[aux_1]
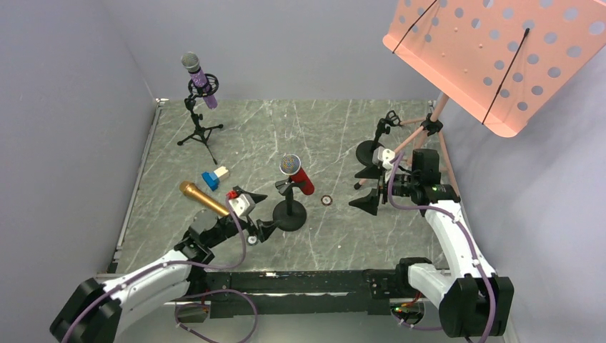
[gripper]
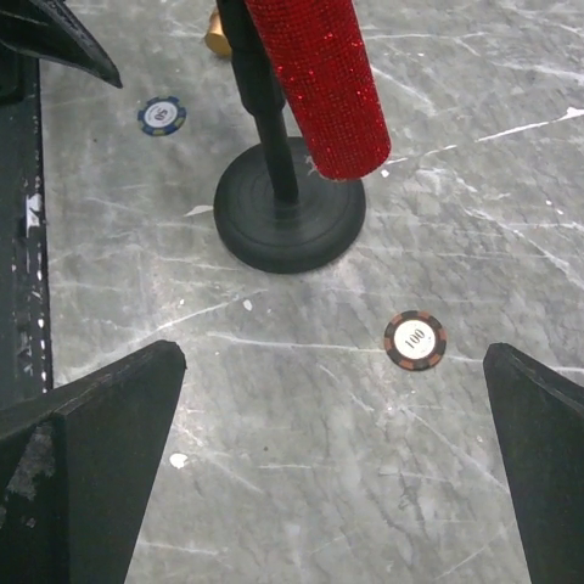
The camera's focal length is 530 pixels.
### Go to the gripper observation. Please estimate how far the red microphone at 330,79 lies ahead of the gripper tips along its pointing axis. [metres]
0.117 meters

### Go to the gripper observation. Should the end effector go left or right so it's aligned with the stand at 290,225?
left

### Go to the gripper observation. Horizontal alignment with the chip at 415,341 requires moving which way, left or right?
right

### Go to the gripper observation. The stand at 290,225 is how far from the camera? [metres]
0.363 meters

